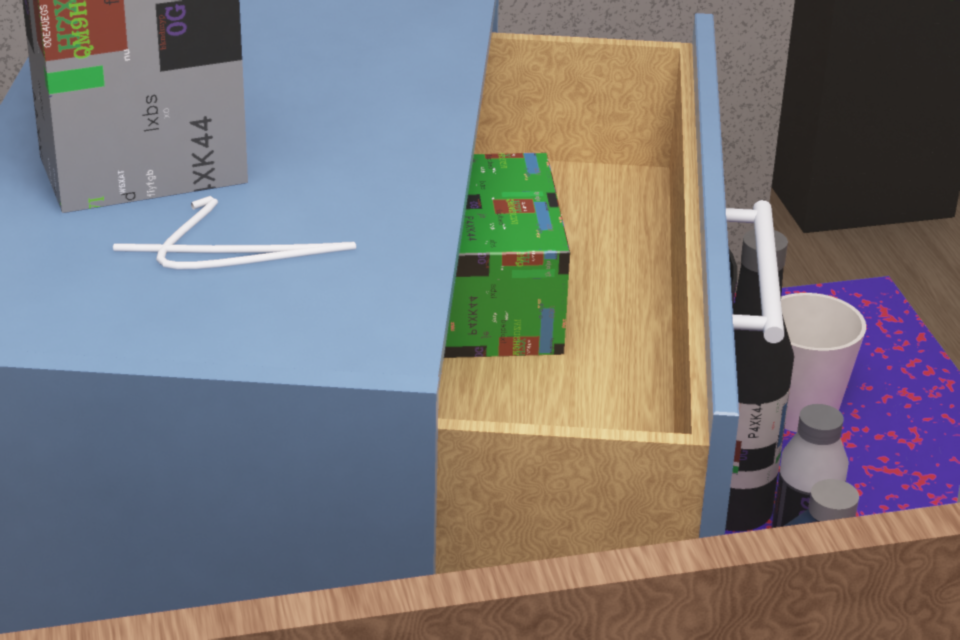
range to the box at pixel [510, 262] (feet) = 3.6
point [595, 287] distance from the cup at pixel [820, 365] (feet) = 1.1
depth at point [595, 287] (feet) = 4.0
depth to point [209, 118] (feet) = 3.4
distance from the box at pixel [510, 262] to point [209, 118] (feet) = 0.6
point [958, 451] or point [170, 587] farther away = point [958, 451]
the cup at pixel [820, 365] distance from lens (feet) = 4.9
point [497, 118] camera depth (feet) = 4.3
